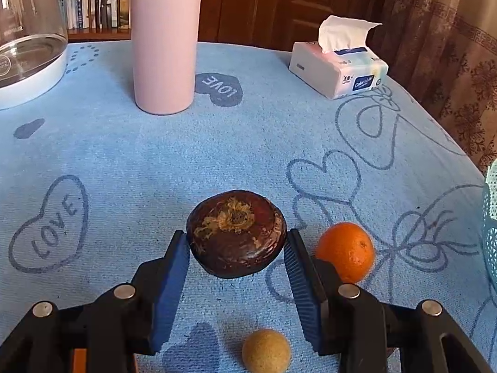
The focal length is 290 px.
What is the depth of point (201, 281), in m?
0.157
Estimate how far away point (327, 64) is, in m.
0.331
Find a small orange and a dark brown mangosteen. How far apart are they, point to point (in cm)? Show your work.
Small orange: at (346, 251), depth ≈ 14.9 cm
Dark brown mangosteen: at (236, 233), depth ≈ 10.8 cm
Offset in the image plane ≈ 6.7 cm
Depth offset = 14.9 - 10.8 = 4.1 cm
Distance = √(offset in the image plane² + depth offset²) = √(6.7² + 4.1²) = 7.9 cm
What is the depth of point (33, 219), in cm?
16.1
